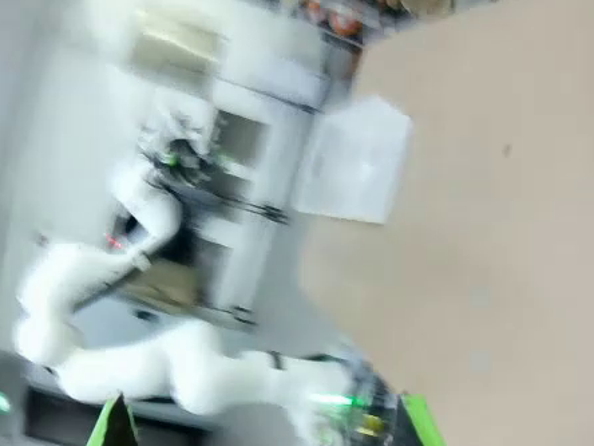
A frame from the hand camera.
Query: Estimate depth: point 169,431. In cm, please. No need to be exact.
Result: 478 cm
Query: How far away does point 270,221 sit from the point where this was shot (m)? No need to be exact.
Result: 4.23 m
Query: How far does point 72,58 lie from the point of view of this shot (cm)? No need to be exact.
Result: 356 cm
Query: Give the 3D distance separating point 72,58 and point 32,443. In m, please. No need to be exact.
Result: 3.49 m
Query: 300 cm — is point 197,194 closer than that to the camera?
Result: no
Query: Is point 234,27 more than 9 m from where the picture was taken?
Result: no
